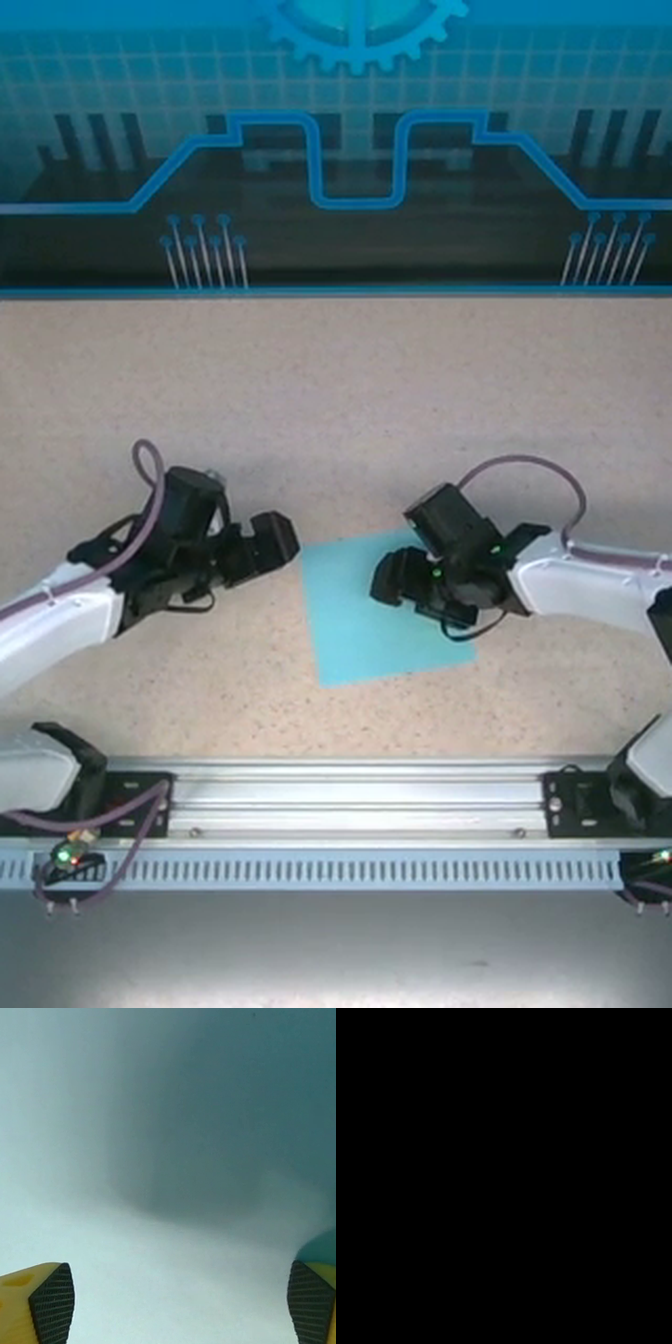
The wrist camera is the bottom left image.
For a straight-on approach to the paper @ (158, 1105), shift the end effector 7 millimetres left and 38 millimetres up.
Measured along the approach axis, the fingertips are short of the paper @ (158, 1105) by 26 millimetres.
